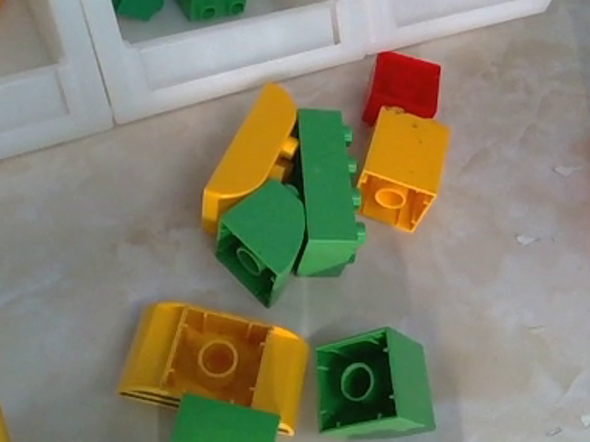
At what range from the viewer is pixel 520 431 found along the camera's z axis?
23.5 cm

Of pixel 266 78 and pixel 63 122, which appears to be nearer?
pixel 63 122

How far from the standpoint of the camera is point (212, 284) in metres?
0.25

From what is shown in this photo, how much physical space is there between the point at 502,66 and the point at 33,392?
0.28m

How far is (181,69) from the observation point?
0.817 feet

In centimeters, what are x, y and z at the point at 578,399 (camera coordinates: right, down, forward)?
(11.4, 7.2, 24.5)

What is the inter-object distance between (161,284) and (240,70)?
0.10m

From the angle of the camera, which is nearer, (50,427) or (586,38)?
(50,427)

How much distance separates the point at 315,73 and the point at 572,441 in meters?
0.20

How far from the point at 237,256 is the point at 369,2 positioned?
0.428 ft

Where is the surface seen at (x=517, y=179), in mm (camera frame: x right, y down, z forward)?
(110, -20, 299)

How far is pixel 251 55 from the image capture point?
261mm

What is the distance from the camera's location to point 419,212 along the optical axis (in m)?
0.26

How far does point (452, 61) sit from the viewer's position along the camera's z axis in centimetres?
33.4

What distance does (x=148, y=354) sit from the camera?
0.685 ft

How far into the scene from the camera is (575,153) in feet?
1.03

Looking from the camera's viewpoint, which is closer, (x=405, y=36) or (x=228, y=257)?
(x=228, y=257)
